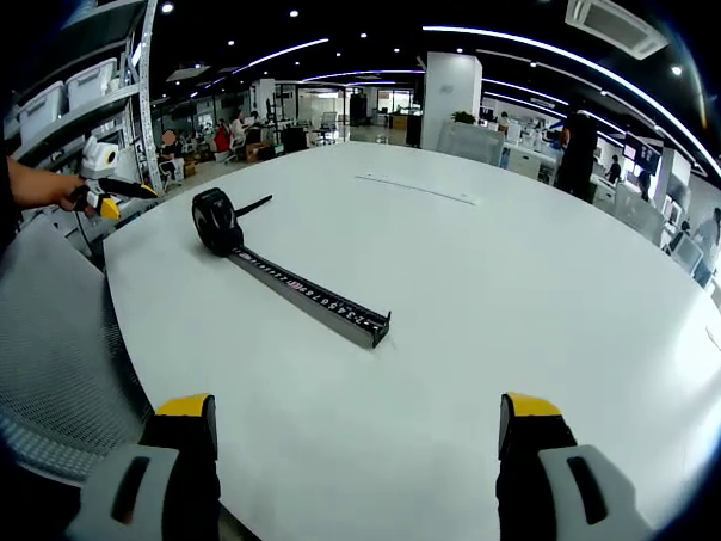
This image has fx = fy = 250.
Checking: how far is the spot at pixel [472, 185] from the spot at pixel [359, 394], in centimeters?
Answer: about 61.5 centimeters
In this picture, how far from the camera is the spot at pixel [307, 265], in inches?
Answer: about 11.5 inches
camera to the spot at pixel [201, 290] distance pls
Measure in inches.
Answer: about 10.0 inches
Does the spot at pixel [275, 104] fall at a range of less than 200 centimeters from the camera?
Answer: no
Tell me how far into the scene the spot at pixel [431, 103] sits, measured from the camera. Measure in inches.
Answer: about 177.3 inches
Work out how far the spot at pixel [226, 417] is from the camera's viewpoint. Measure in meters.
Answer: about 0.142 meters
